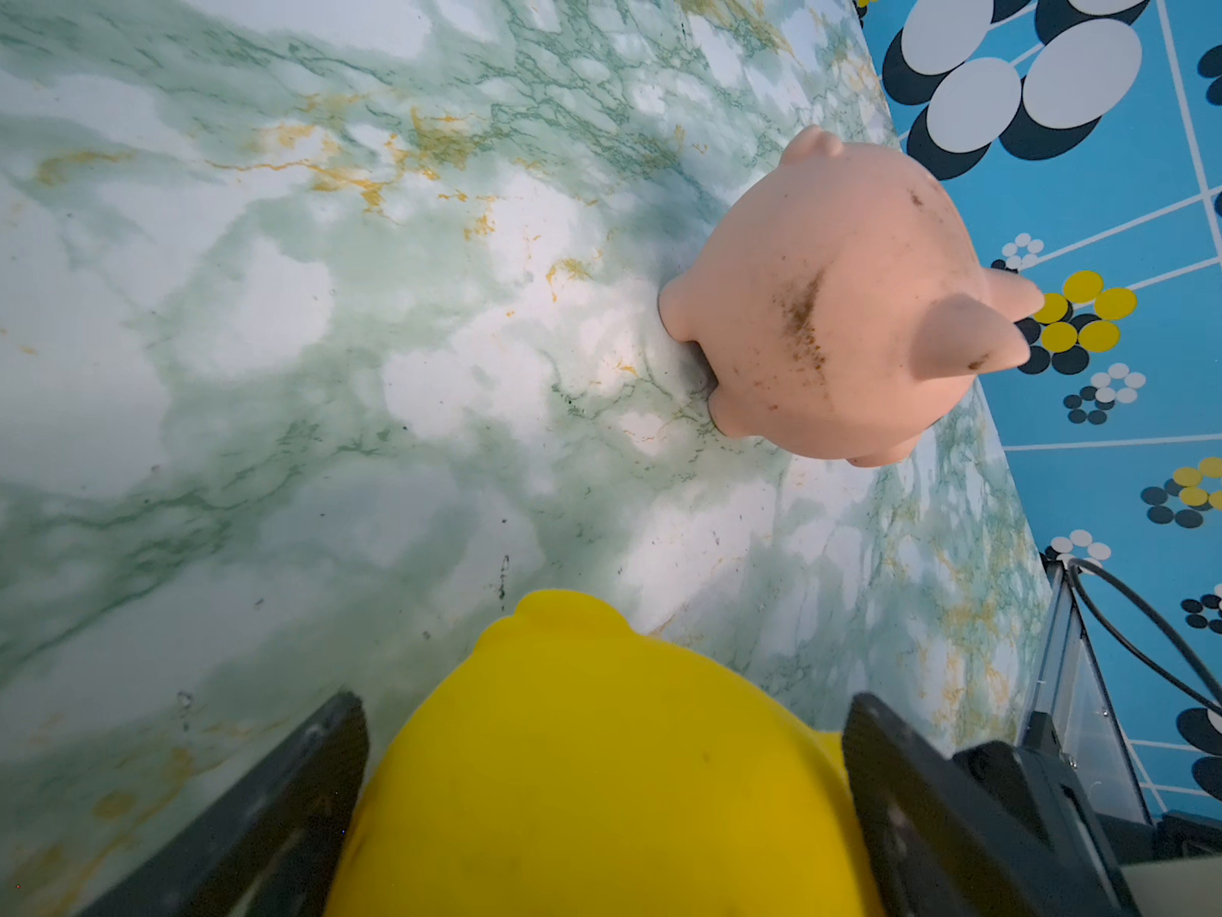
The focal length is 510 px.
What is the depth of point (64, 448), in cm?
9.7
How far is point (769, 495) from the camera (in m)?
0.240
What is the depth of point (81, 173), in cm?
10.6
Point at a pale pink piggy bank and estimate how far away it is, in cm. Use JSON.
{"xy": [838, 300], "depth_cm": 17.0}
